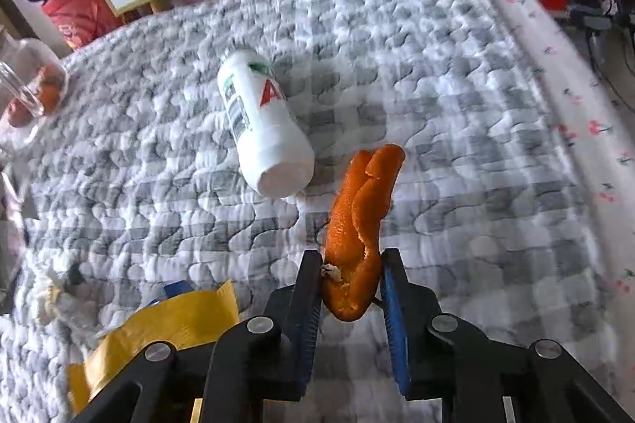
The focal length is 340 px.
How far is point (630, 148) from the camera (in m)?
0.168
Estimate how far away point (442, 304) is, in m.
0.143
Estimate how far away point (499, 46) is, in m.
0.219
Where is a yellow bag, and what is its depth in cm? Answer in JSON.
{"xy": [188, 320], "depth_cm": 12.2}
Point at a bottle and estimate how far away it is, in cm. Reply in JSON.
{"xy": [277, 160], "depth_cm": 15.5}
